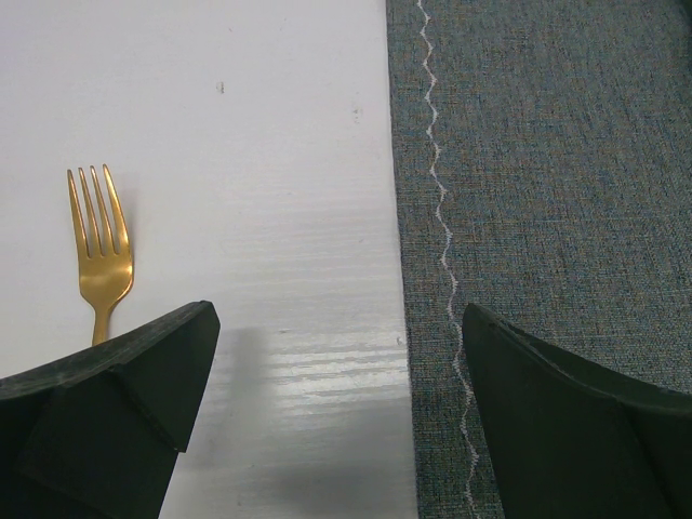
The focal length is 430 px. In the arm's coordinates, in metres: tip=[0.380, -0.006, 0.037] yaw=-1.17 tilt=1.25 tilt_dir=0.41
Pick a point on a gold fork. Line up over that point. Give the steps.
Gold fork: at (106, 275)
Where the gripper would land: (343, 331)
Error right in the image: about -0.110 m
Error up in the image: about 0.025 m
Image right, in the arm's axes = (cos(yaw), sin(yaw)) = (cos(-1.17), sin(-1.17)) = (0.390, -0.921)
Image up, in the arm's axes = (-sin(yaw), cos(yaw)) = (0.921, 0.390)
Move = error right * image right + error up * image up = -0.110 * (0.390, -0.921) + 0.025 * (0.921, 0.390) = (-0.020, 0.111) m
Target = tip + move = (0.380, -0.006) + (-0.020, 0.111) = (0.360, 0.105) m
Length of the move = sqrt((-0.020)^2 + 0.111^2) = 0.113 m
Lined up to begin with (within 0.02 m)? 0.113 >= 0.02, so no
